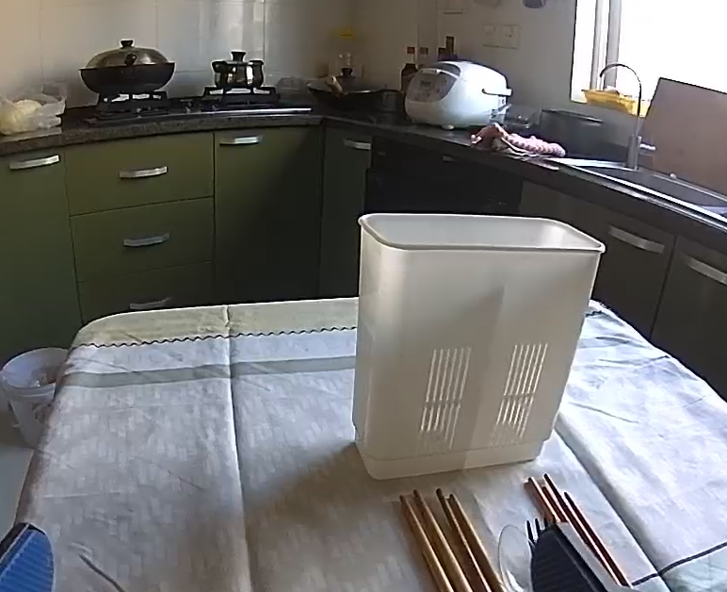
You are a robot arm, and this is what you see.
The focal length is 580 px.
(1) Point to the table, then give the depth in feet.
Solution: [201, 469], 1 foot
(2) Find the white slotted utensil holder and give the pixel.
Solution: [470, 347]
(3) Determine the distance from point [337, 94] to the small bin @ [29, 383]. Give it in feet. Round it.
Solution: About 5 feet
